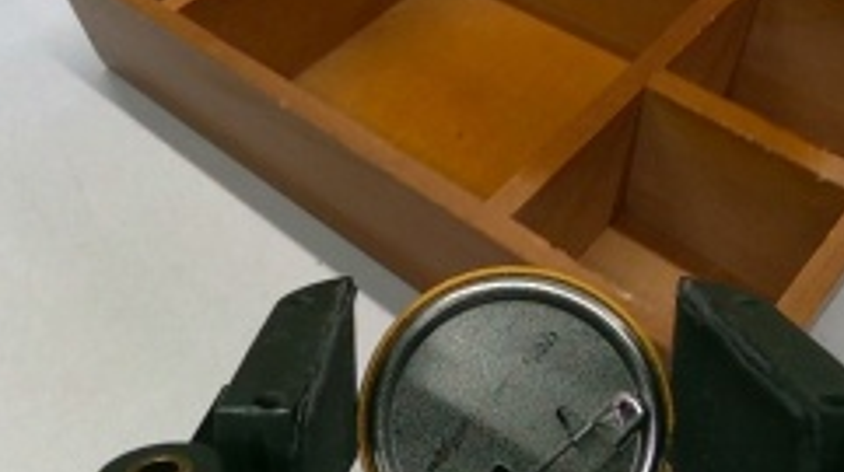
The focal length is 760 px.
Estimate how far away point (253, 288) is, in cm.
22.9
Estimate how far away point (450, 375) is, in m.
0.094
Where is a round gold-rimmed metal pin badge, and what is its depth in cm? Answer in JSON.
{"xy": [513, 424], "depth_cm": 9.1}
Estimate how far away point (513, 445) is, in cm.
9.1
